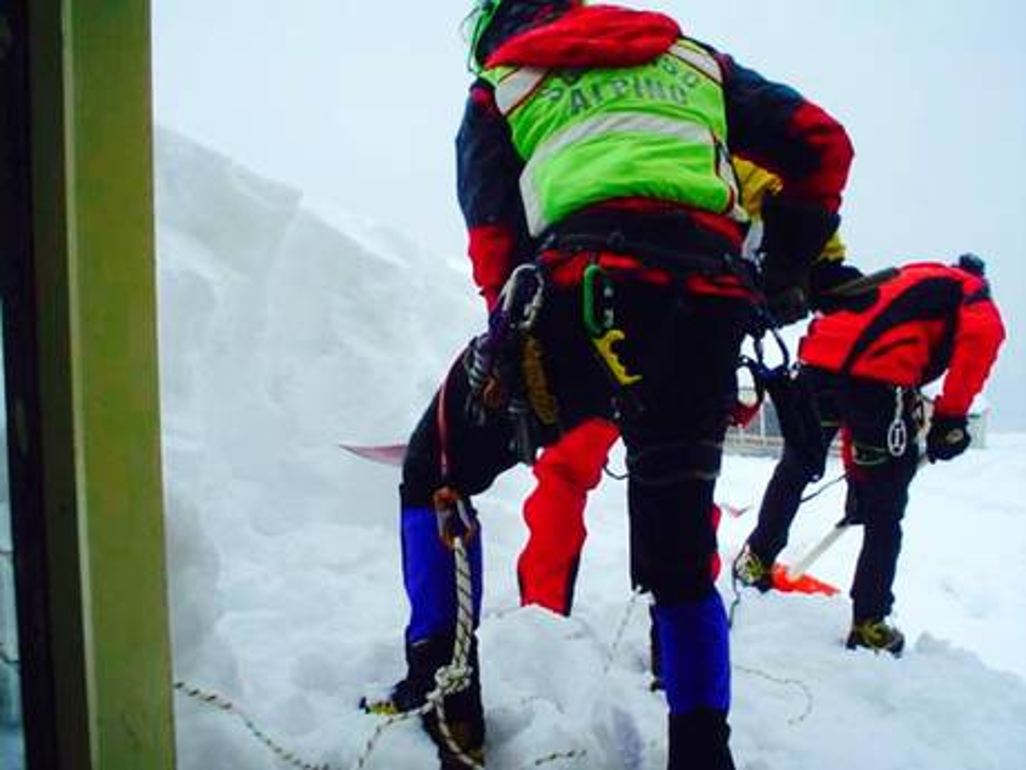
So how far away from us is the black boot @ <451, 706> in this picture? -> Around 1.65 m
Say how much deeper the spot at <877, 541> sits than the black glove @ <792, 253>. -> Around 0.80 m
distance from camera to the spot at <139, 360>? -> Around 1.15 m
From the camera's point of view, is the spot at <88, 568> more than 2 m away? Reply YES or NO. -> NO
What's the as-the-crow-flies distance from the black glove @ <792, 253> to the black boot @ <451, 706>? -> Around 0.92 m
